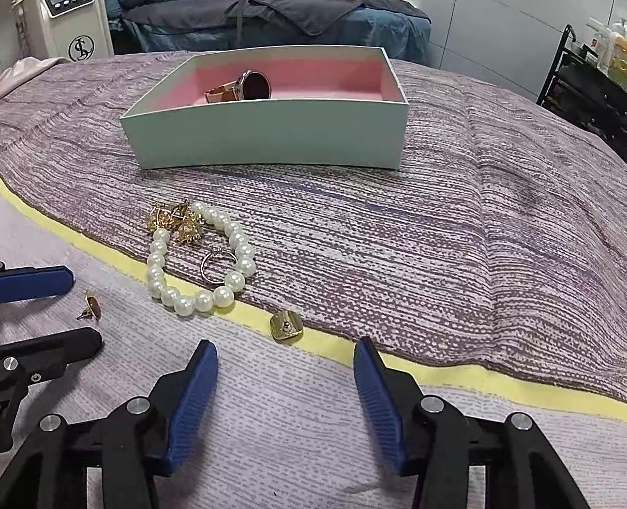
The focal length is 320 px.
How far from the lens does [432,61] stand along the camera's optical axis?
1106 millimetres

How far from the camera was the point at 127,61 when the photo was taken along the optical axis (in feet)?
1.420

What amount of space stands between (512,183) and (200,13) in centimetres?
123.4

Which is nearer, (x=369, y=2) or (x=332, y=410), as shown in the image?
(x=332, y=410)

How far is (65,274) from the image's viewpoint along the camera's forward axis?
0.448 feet

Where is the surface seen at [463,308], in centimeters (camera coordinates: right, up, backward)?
(7.0, -2.5, -13.4)

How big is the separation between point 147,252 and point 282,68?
0.764 ft

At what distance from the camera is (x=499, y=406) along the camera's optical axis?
100 mm

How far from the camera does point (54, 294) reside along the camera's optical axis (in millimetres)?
133

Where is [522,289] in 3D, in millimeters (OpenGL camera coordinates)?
(106, -17, -134)

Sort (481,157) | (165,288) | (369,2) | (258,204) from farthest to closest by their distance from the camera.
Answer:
(369,2)
(481,157)
(258,204)
(165,288)

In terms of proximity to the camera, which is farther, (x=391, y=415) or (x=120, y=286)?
(x=120, y=286)

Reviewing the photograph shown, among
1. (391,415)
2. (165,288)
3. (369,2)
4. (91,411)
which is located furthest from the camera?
(369,2)

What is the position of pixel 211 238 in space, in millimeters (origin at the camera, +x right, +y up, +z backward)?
(-56, 9, -168)

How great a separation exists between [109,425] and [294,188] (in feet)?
0.533

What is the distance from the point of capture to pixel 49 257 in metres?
0.156

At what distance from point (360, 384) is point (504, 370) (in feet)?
0.209

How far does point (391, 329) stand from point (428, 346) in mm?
18

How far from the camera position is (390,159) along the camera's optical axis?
19.9 centimetres

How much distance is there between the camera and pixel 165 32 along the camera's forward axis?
3.490 ft

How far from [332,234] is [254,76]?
0.180 m

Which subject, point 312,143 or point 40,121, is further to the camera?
point 40,121

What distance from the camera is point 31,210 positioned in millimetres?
190
